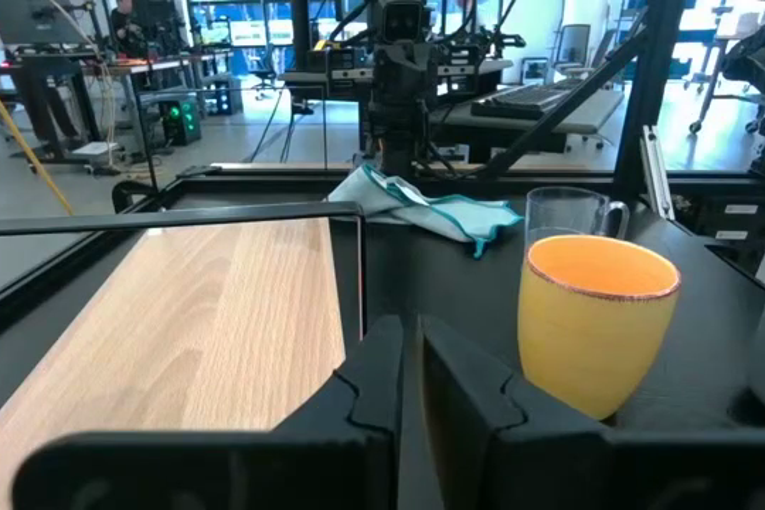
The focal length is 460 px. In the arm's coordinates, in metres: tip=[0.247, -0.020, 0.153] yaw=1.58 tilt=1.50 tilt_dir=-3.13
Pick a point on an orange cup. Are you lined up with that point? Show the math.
Orange cup: pixel (598, 327)
Spot straight below the gripper: below the image
Offset right in the image ≈ 0.115 m
Offset up in the image ≈ 0.120 m
Image right, in the arm's axes = (cos(yaw), sin(yaw)) = (cos(1.58), sin(1.58)) = (-0.009, 1.000)
Image up, in the arm's axes = (-sin(yaw), cos(yaw)) = (-1.000, -0.009)
Move = offset right * image right + offset up * image up = 0.115 * (-0.009, 1.000) + 0.120 * (-1.000, -0.009) = (-0.121, 0.114) m
Goal = tip + move = (0.247, -0.020) + (-0.121, 0.114) = (0.126, 0.094) m
Distance to move = sqrt((-0.121)^2 + 0.114^2) = 0.166 m
Lined up (within 0.02 m)? 0.166 >= 0.02, so no
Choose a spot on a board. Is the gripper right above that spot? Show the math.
Board: pixel (194, 327)
Spot straight below the gripper: below the image
Offset right in the image ≈ -0.137 m
Offset up in the image ≈ 0.193 m
Image right, in the arm's axes = (cos(yaw), sin(yaw)) = (cos(1.58), sin(1.58)) = (-0.009, 1.000)
Image up, in the arm's axes = (-sin(yaw), cos(yaw)) = (-1.000, -0.009)
Move = offset right * image right + offset up * image up = -0.137 * (-0.009, 1.000) + 0.193 * (-1.000, -0.009) = (-0.192, -0.139) m
Goal = tip + move = (0.247, -0.020) + (-0.192, -0.139) = (0.055, -0.159) m
Distance to move = sqrt((-0.192)^2 + (-0.139)^2) = 0.237 m
Lined up (within 0.02 m)? 0.237 >= 0.02, so no
